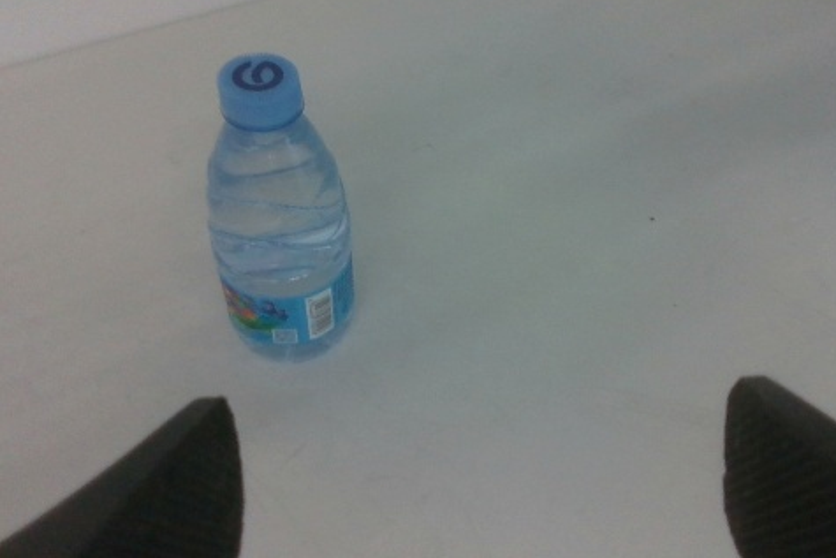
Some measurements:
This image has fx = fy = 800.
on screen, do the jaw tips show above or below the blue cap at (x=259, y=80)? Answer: In the camera image, the jaw tips are below the blue cap at (x=259, y=80).
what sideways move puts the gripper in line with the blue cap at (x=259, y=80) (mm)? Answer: 85mm left, roughly.
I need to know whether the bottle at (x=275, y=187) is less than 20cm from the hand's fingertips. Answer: no
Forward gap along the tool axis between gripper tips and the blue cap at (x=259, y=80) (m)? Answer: About 0.218m.
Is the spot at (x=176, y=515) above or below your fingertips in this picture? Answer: The spot at (x=176, y=515) appears below the fingertips in the picture.
